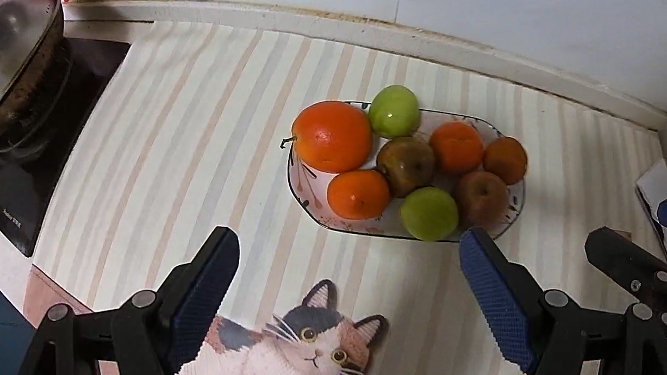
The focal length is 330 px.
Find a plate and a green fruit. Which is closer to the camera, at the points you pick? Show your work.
Plate: at (307, 183), depth ≈ 36.3 cm
Green fruit: at (428, 212), depth ≈ 29.9 cm
Comparison: 29.9 < 36.3
Closer to the camera: green fruit
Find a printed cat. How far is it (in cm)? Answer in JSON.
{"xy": [313, 350], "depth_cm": 29.3}
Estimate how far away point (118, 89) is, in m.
0.435
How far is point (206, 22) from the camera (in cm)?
49.6
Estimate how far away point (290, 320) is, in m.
0.307
